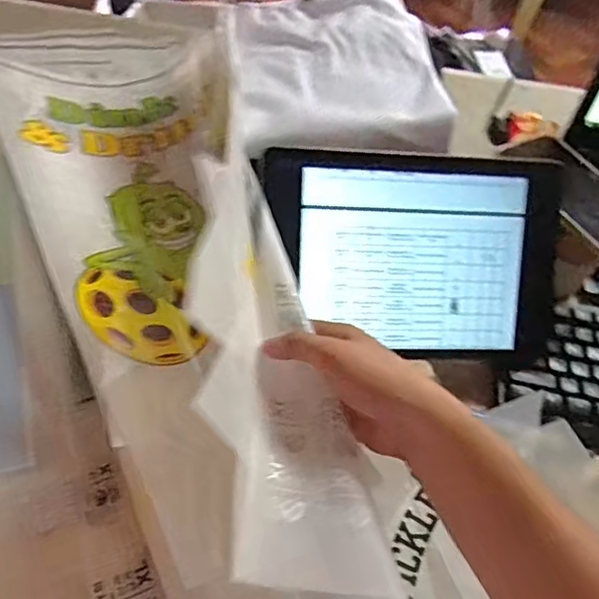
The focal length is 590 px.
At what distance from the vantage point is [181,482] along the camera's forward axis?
15.70 inches

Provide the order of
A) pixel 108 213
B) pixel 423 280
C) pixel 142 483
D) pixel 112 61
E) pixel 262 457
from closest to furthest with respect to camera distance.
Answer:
pixel 262 457 < pixel 142 483 < pixel 423 280 < pixel 108 213 < pixel 112 61

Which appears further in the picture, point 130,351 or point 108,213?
point 108,213

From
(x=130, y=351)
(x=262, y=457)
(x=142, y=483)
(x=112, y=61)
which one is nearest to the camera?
(x=262, y=457)

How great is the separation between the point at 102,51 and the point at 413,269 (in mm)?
556

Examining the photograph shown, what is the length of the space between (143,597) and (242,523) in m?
0.117

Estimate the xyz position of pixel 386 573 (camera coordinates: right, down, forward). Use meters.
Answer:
(0.050, 0.157, 0.326)

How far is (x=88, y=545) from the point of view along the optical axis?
1.296 ft

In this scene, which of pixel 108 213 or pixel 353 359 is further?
pixel 108 213

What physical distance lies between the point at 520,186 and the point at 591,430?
21.4 cm

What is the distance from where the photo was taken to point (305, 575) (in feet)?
1.026

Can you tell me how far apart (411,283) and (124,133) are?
38.4 cm

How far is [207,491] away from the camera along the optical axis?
40.7 cm

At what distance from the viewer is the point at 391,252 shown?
0.501 m

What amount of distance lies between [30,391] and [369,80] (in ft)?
1.418

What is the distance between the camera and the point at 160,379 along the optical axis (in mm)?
450

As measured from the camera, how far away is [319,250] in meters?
0.486

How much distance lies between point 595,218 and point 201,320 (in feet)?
1.205

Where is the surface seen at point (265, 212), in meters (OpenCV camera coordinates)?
(-0.026, -0.065, 0.457)

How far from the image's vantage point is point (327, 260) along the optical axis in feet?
1.611

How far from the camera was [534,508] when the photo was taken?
0.320 metres

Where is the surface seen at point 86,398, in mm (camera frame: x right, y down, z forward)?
(-167, 77, 445)
